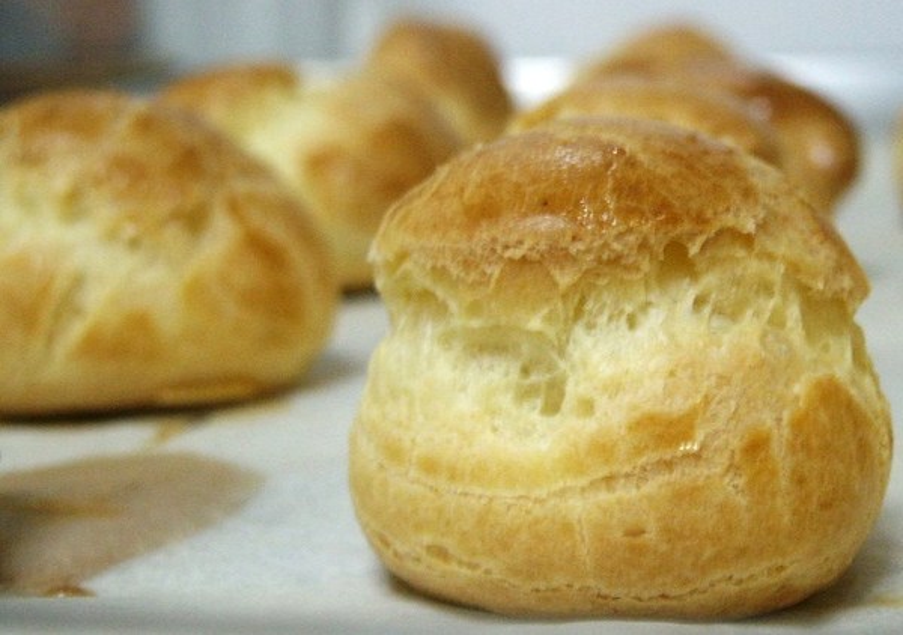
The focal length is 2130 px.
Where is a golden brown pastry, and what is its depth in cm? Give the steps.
Pixel: (616, 381)
Edge pixels: (390, 318), (887, 449)
Apparent size = √((887 - 390)² + (449 - 318)²) = 514 px
Real size ≈ 5.9 cm
Depth = focal length × real size / apparent size = 2130 × 5.9 / 514 = 24.4 cm
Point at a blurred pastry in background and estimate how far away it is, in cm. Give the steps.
Pixel: (328, 143)
Edge pixels: (184, 77), (416, 182)
Apparent size = √((416 - 184)² + (182 - 77)²) = 255 px
Real size ≈ 5.0 cm
Depth = focal length × real size / apparent size = 2130 × 5.0 / 255 = 41.8 cm
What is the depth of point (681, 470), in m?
0.237
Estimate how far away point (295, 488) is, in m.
0.289
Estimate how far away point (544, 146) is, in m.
0.249
